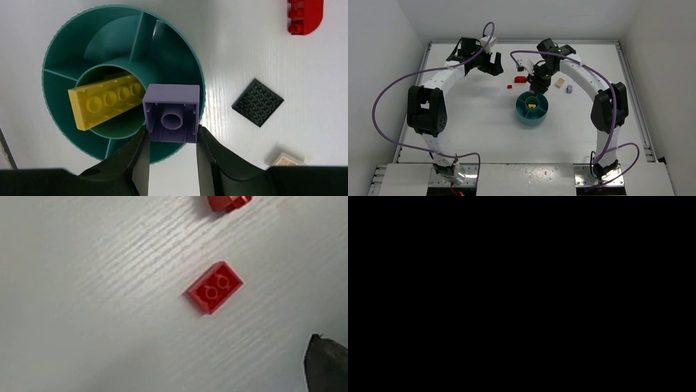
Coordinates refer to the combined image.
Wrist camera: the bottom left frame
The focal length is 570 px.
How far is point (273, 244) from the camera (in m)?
0.305
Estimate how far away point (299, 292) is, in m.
0.307
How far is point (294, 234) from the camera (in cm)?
30.8
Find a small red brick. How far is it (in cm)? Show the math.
Position in the image: (215, 286)
Endpoints: (195, 305), (232, 270)
Apparent size = √((232 − 195)² + (305 − 270)²) = 51 px
Actual size ≈ 2.7 cm
Depth = focal length × actual size ÷ apparent size = 570 × 2.7 ÷ 51 = 30.2 cm
